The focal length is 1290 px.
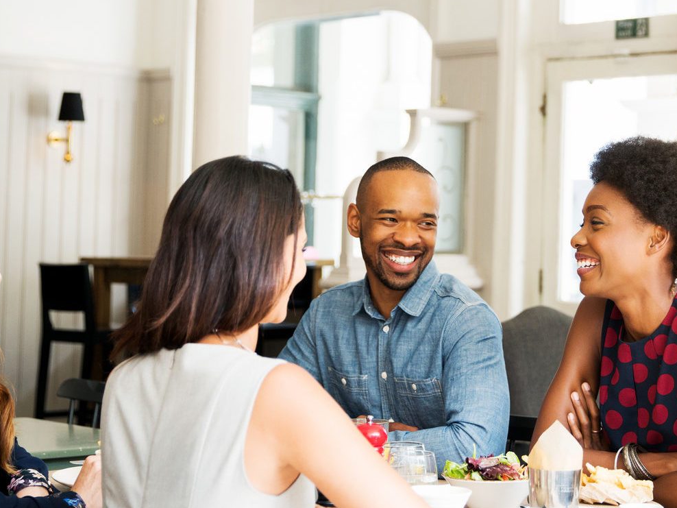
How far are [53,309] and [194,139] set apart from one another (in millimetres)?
3506

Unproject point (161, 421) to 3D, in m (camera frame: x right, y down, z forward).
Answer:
(-0.24, 0.23, 1.75)

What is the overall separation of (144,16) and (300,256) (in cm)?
749

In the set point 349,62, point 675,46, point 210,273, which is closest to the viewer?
point 210,273

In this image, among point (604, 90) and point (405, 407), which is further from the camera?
point (604, 90)

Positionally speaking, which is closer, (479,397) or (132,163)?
(479,397)

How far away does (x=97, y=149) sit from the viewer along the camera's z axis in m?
8.90

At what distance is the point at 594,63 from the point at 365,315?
411 cm

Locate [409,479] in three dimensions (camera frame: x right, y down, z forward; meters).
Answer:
(0.11, 0.36, 2.09)

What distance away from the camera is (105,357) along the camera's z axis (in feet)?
24.7

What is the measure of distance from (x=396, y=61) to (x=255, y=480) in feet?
30.1

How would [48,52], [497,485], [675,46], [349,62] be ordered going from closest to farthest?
[497,485], [675,46], [48,52], [349,62]

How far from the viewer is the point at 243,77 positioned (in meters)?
4.56

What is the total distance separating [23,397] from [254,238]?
23.9 ft

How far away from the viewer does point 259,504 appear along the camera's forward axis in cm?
171

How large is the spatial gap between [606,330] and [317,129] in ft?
24.2

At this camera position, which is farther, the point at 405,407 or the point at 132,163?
the point at 132,163

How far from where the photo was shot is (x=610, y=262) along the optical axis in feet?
8.04

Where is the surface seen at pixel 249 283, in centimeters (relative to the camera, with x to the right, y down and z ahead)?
(-12, 4, 180)

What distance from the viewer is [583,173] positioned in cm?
674

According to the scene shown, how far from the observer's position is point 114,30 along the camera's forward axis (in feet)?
29.3

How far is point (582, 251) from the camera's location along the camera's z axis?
2469 millimetres

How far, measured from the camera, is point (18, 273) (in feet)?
28.0
